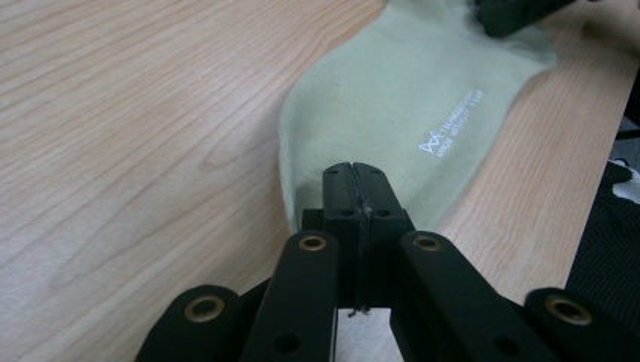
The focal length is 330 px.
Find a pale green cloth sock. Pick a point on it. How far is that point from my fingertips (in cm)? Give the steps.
Where the fingertips would meet: pixel (348, 203), depth ≈ 11.4 cm
Pale green cloth sock: pixel (396, 106), depth ≈ 12.8 cm
Forward = object depth − fingertip depth = 12.8 − 11.4 = 1.4 cm
Right of the fingertips ≈ 2.0 cm
Down from the fingertips ≈ -3.7 cm
Distance = √(forward² + right² + down²) = √(1.4² + 2.0² + (-3.7)²) = 4.4 cm
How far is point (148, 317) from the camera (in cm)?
8.6
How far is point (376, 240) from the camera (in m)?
0.075
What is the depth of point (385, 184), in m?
0.090
